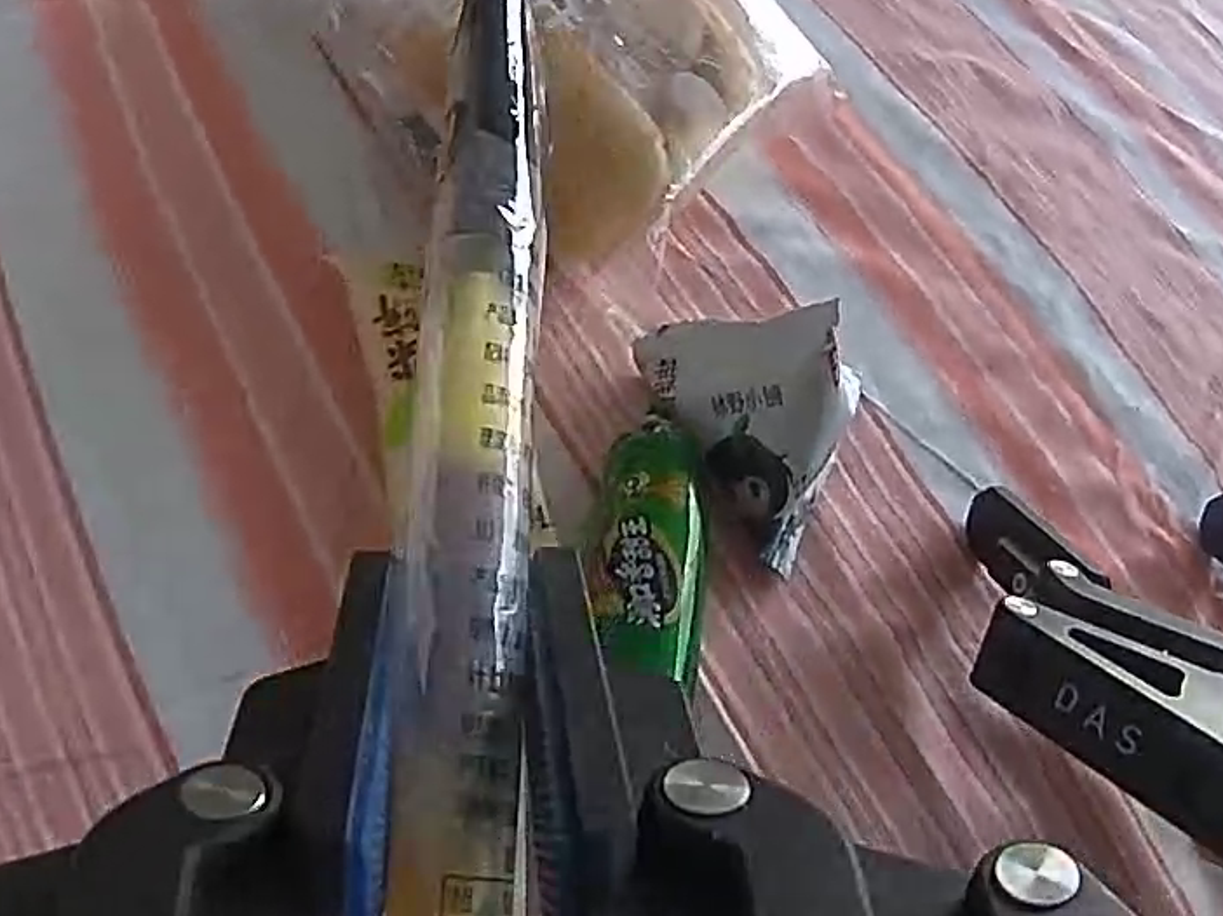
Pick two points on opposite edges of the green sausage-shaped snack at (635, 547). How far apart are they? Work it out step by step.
True size ≈ 2.4 cm
Opposite edges: (588, 544), (704, 553)
Apparent size = √((704 - 588)² + (553 - 544)²) = 116 px
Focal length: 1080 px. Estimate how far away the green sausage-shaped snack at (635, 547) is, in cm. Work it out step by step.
Depth = focal length · true size / apparent size = 1080 · 2.4 / 116 = 22.3 cm
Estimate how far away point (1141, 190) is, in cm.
35.9
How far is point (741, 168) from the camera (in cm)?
31.9
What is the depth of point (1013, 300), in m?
0.306
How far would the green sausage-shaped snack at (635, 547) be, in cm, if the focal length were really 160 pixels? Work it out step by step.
Depth = focal length · true size / apparent size = 160 · 2.4 / 116 = 3.3 cm
